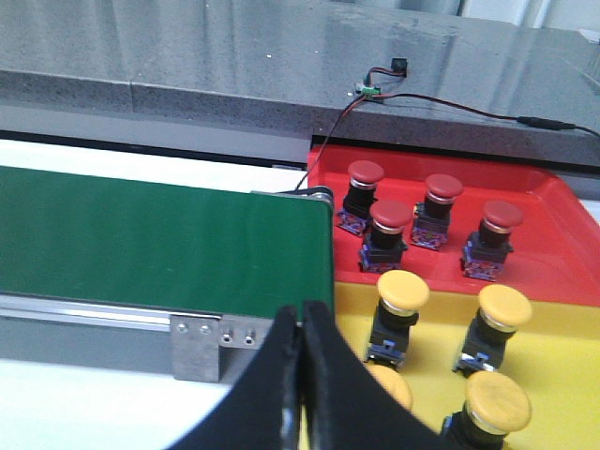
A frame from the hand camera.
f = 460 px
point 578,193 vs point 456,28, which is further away Point 456,28.
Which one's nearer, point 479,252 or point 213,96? Point 479,252.
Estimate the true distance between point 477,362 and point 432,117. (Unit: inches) About 12.0 inches.
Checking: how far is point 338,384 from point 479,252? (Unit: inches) About 16.0 inches.
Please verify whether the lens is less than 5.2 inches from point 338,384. Yes.
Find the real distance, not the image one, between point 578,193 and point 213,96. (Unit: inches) About 19.3 inches.
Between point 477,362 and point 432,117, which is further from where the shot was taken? Point 432,117.
